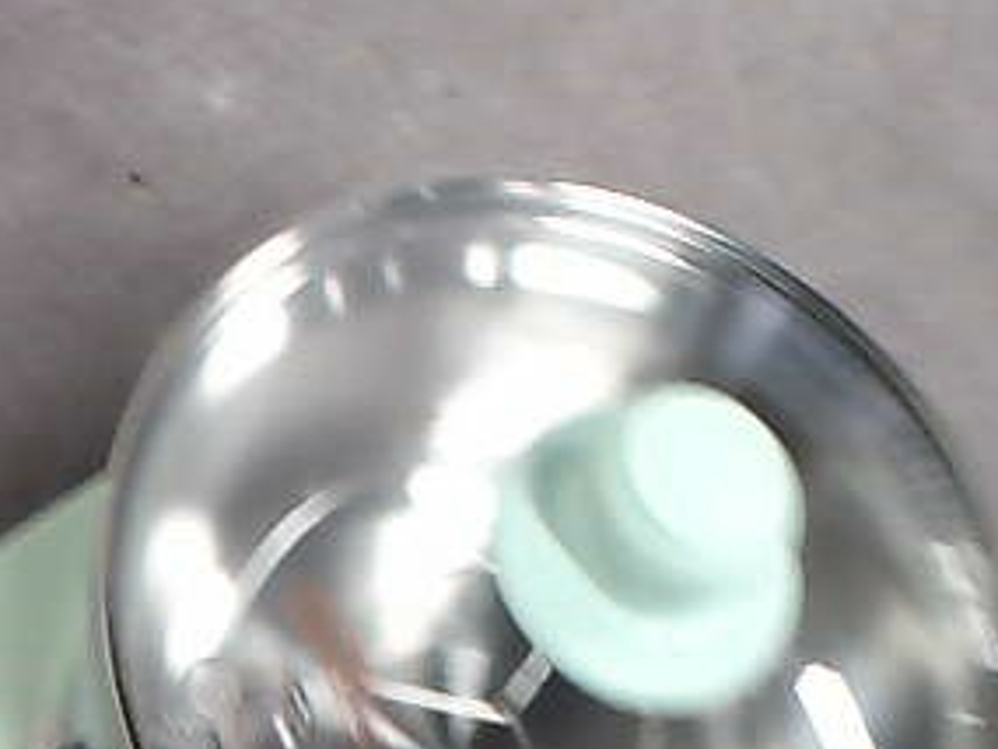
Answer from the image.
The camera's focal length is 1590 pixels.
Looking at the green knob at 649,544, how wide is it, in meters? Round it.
0.04 meters

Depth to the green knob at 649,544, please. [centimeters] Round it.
22 centimeters

